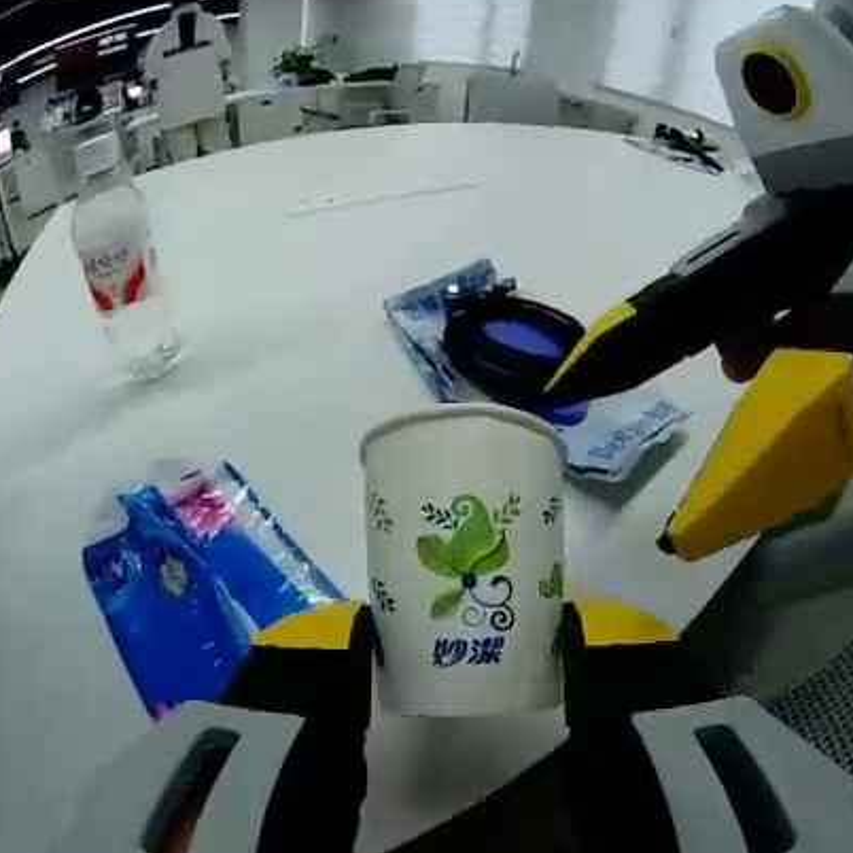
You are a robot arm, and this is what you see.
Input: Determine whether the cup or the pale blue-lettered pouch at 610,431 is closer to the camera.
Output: the cup
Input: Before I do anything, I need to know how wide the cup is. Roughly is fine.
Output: 51 millimeters
